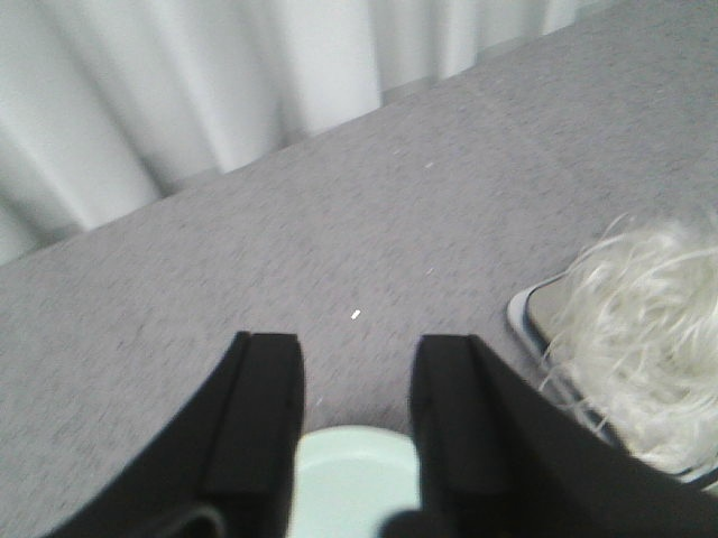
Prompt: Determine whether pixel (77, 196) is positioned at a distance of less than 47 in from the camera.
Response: yes

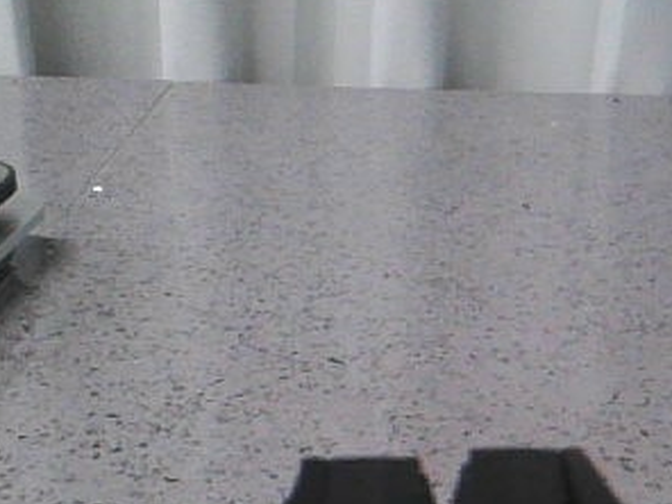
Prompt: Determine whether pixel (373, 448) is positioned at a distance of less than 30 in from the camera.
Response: yes

